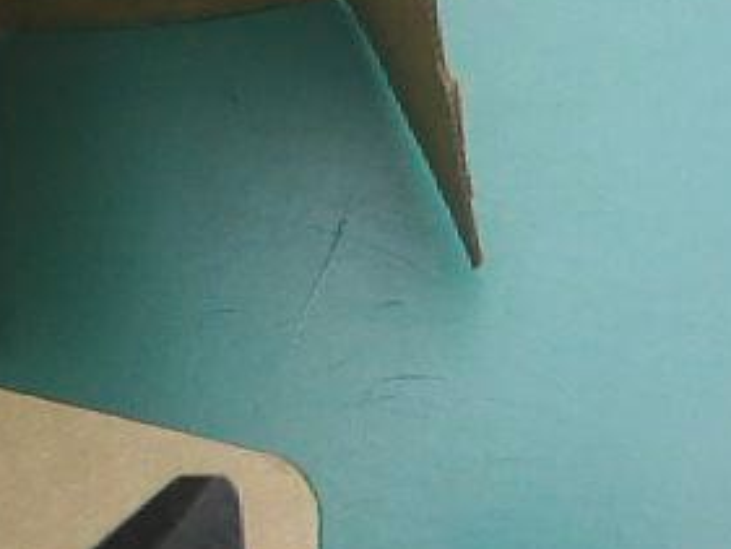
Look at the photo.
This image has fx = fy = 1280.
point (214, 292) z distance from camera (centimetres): 36.6
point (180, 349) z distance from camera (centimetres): 36.2
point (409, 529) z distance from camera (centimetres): 34.4
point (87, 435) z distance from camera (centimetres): 35.3
